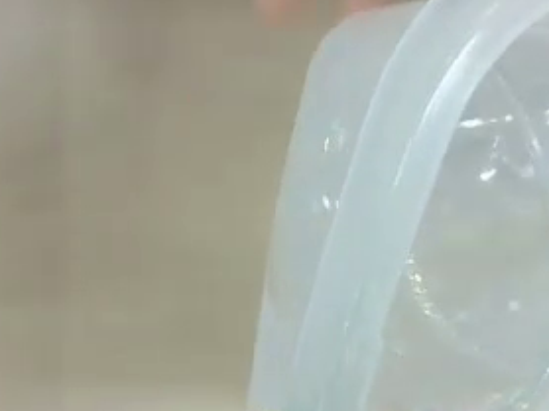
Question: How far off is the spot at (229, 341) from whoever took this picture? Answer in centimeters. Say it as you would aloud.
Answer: thirty-eight centimetres

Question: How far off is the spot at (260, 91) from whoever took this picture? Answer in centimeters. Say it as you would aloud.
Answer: thirty-five centimetres

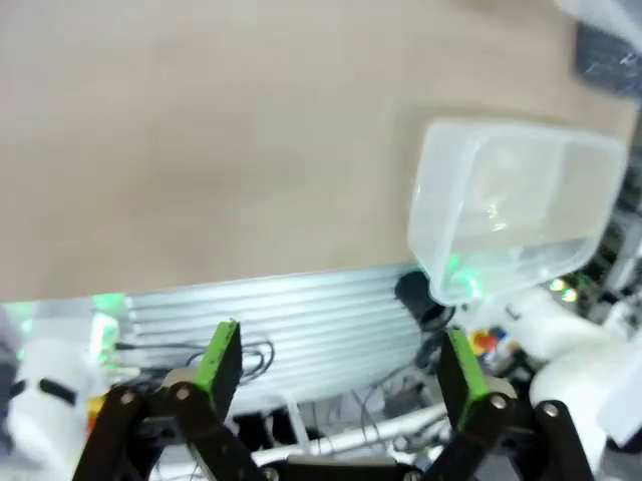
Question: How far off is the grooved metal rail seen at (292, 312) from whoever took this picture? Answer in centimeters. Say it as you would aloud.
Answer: sixty-five centimetres

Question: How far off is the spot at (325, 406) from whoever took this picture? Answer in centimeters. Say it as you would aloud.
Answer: eighty-four centimetres

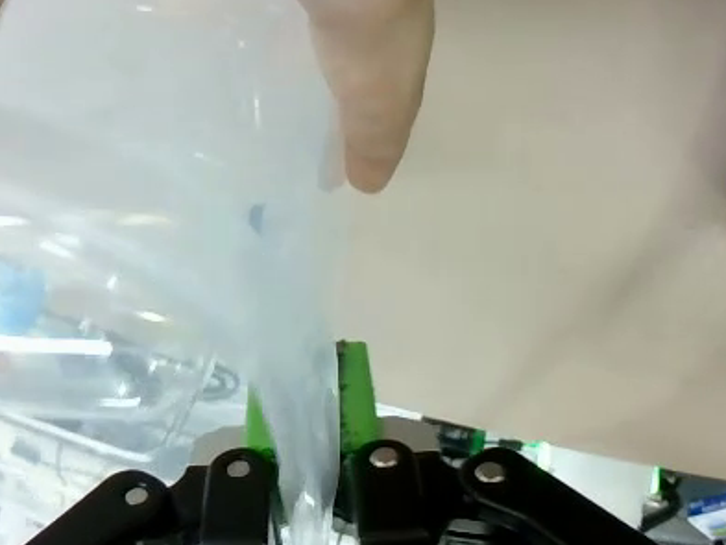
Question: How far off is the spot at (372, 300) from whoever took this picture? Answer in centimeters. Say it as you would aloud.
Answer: forty-six centimetres

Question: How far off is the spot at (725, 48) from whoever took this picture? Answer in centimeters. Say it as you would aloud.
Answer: twenty-six centimetres

